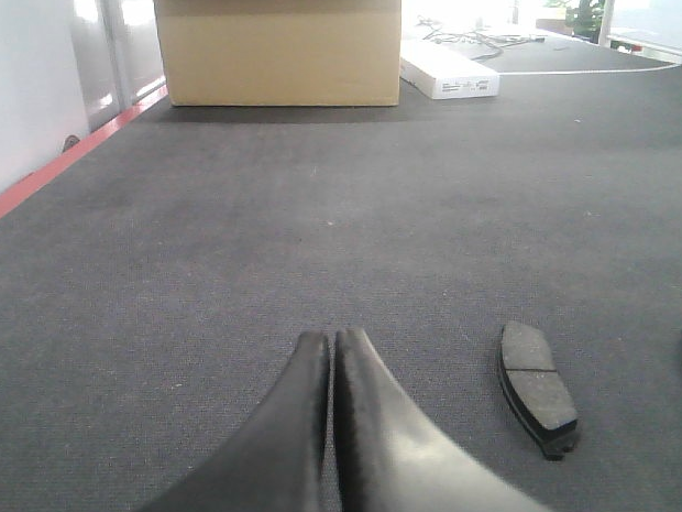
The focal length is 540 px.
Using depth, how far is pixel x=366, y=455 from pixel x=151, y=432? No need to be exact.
roughly 0.29 metres
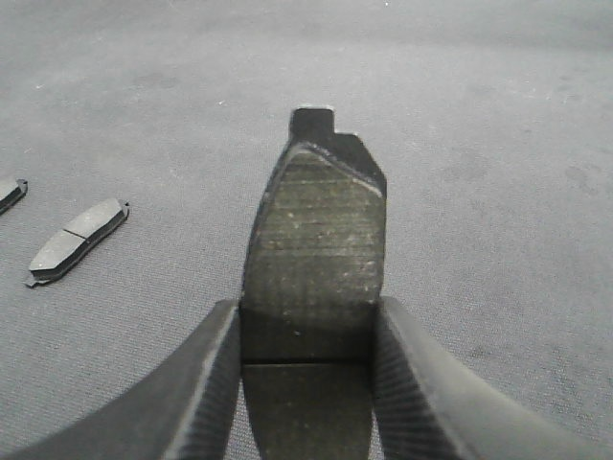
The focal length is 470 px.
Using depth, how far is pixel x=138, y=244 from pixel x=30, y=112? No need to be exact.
roughly 0.33 metres
